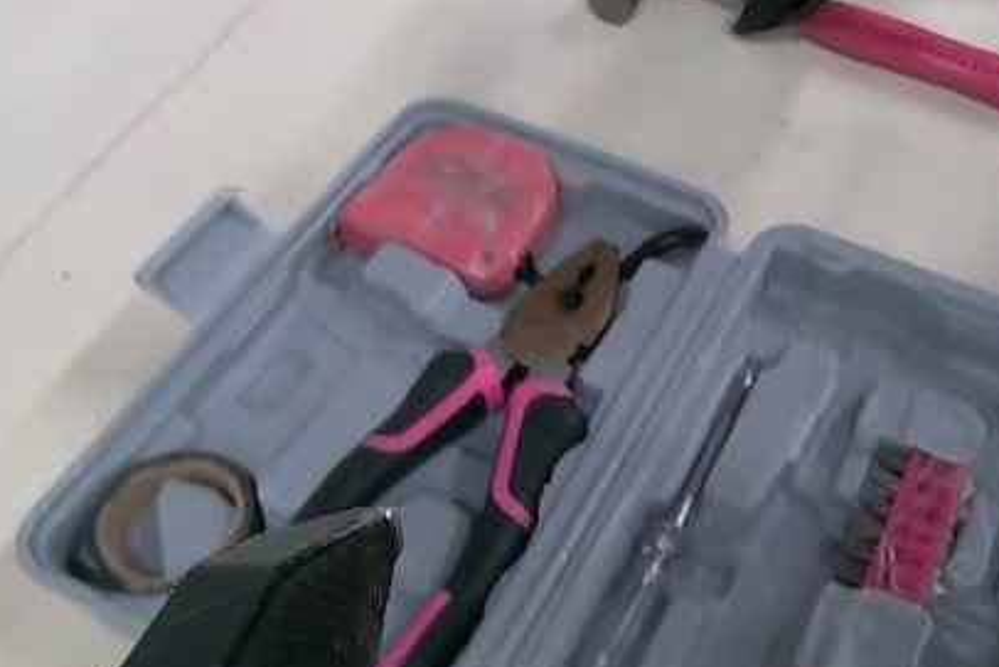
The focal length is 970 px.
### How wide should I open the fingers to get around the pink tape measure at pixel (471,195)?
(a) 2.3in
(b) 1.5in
a

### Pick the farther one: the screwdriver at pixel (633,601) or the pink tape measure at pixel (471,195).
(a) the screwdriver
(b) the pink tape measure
b

